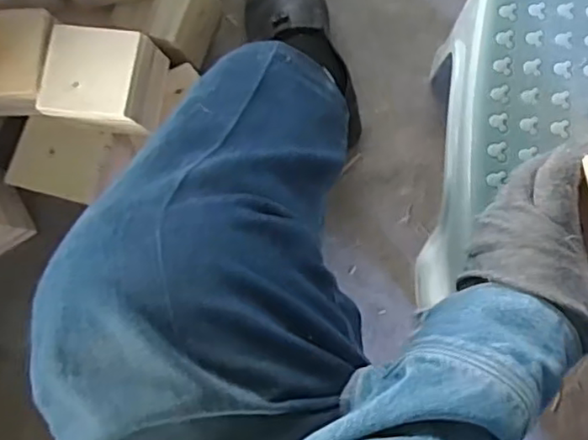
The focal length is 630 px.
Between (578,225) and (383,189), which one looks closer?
(578,225)

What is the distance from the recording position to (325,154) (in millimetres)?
548

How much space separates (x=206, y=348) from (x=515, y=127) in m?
0.288

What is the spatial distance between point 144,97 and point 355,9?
295 millimetres

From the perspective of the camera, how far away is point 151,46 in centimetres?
72.9

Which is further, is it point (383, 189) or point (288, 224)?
point (383, 189)

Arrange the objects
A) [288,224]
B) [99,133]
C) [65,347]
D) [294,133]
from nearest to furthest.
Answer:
[65,347] < [288,224] < [294,133] < [99,133]

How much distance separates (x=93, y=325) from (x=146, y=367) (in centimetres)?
3.7

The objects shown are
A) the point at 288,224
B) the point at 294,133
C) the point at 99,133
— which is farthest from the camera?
the point at 99,133

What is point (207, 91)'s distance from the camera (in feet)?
1.882

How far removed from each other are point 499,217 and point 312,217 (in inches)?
6.60

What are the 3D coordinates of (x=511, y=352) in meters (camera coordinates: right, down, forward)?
(0.121, 0.074, 0.337)

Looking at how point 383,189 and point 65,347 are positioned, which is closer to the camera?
point 65,347

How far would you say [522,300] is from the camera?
14.28 inches

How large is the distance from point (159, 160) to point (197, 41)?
405mm

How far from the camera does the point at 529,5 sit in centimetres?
47.8

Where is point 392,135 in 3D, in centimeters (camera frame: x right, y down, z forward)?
(12.8, -10.9, 78.9)

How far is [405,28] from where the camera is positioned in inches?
32.24

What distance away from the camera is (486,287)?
0.383 meters

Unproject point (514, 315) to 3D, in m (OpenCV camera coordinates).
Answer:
(0.130, 0.056, 0.357)

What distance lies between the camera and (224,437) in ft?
1.107

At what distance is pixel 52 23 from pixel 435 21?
18.08 inches

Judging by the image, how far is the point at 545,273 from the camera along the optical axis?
14.33 inches
